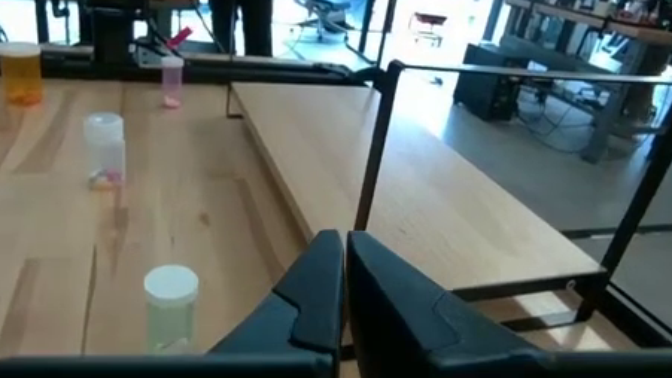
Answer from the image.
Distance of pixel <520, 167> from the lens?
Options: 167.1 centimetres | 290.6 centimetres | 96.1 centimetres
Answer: 290.6 centimetres
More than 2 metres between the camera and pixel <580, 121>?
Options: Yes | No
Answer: Yes
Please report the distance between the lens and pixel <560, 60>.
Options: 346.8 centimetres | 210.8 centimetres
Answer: 346.8 centimetres
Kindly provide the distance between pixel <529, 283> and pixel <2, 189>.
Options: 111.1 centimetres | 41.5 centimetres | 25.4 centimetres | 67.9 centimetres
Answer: 41.5 centimetres
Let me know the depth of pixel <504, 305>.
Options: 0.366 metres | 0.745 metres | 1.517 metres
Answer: 0.366 metres
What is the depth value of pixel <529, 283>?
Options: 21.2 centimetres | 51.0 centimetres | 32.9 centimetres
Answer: 32.9 centimetres
